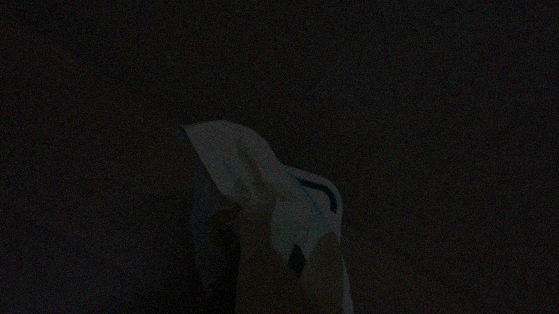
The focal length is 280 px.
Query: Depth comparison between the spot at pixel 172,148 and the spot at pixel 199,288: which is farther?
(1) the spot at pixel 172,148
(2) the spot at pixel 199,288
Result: 1
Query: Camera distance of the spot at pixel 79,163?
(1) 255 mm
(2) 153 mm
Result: 1
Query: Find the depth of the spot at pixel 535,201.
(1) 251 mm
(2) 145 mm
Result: 1
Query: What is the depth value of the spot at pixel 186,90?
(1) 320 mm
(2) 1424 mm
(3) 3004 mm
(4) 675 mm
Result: 1
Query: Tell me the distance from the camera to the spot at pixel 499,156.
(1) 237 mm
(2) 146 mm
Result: 1
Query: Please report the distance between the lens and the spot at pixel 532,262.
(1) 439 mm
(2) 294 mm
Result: 2
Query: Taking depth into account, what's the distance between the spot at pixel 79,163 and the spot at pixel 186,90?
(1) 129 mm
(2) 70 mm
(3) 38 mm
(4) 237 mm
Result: 1
